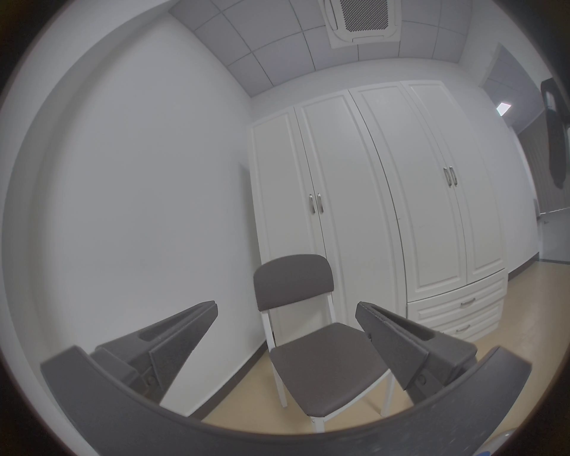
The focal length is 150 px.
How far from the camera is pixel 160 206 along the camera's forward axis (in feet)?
1.93

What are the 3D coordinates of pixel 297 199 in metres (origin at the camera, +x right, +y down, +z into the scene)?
(0.071, -0.170, 0.866)

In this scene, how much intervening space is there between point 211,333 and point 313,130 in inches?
51.76

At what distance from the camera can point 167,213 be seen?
61.6 centimetres

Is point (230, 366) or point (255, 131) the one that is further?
point (255, 131)

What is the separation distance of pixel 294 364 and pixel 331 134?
1.12 meters

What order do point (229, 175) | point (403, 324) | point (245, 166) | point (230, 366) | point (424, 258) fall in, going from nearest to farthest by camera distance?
1. point (403, 324)
2. point (424, 258)
3. point (230, 366)
4. point (229, 175)
5. point (245, 166)

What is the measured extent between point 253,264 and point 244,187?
26.16 inches

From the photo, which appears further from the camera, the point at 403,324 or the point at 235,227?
the point at 235,227

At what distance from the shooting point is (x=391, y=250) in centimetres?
67.5

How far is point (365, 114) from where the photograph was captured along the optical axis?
72.7cm

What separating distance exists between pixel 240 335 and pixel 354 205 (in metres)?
1.06

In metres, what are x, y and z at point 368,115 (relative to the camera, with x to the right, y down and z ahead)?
(0.503, -0.684, 0.721)

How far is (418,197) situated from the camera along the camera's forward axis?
0.63 m

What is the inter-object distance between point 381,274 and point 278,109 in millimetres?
1938

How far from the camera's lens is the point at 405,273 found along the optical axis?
2.099ft

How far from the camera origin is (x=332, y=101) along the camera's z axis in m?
0.80

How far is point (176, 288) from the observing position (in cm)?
58.7

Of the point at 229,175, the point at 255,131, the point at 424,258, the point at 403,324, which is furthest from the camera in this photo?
the point at 229,175

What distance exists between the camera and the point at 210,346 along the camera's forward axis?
0.65m

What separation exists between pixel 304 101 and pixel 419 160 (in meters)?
0.81

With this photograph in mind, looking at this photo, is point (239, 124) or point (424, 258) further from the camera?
point (239, 124)

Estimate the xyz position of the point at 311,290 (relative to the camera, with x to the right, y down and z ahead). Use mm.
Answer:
(120, 277, 664)
